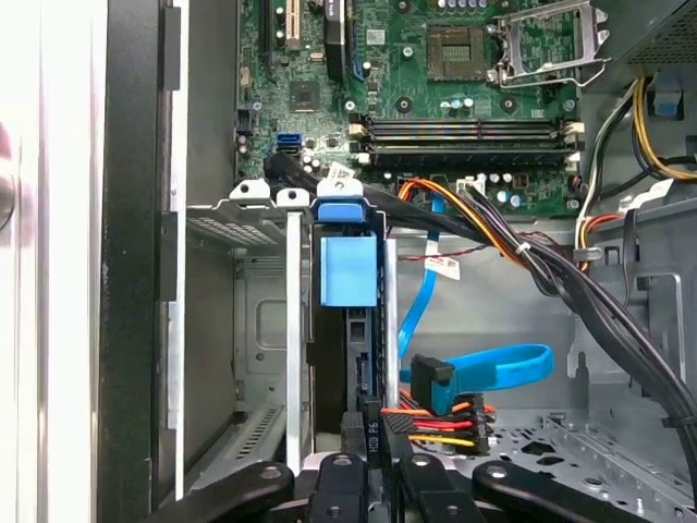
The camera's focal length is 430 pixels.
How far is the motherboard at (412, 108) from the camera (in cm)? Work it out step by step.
Actual span ≈ 23.8 cm
Opposite edges: (240, 108), (576, 108)
Apparent span = 576 - 240 = 336 px
Depth = focal length * actual span / apparent span = 430 * 23.8 / 336 = 30.5 cm
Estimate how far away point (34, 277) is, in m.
0.324
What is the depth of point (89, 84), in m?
0.332
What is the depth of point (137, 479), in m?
0.143
